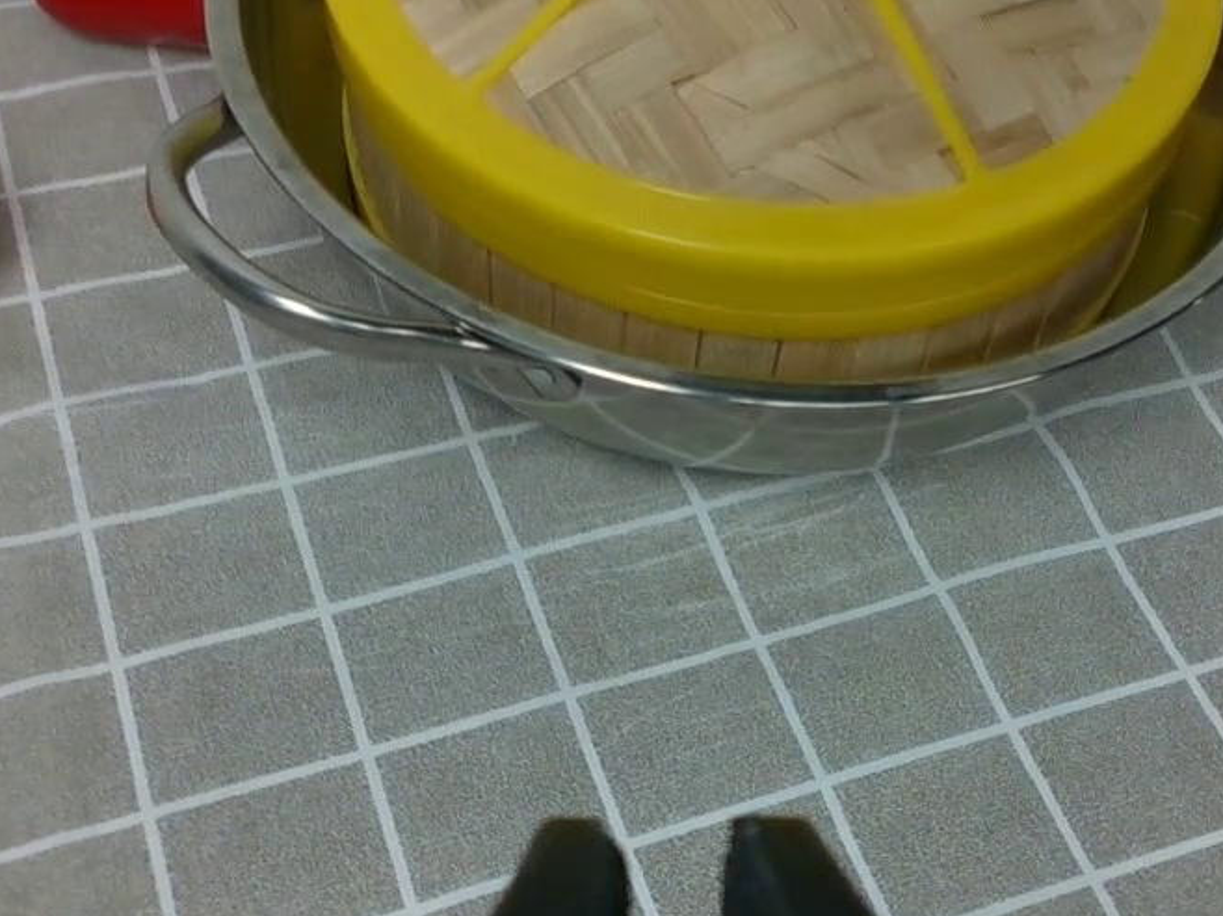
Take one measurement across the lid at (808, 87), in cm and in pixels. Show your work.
Physical size ~ 19.1 cm
Edge pixels: (348, 87), (1199, 87)
Size in the image = 1199 - 348 = 851 px
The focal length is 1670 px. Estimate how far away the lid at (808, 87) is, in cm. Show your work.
Distance = focal length * physical size / size in the image = 1670 * 19.1 / 851 = 37.5 cm
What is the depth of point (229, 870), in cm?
34.8
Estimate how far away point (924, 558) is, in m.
0.41
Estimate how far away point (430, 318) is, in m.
0.35
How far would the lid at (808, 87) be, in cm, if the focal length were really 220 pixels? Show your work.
Distance = focal length * physical size / size in the image = 220 * 19.1 / 851 = 4.9 cm
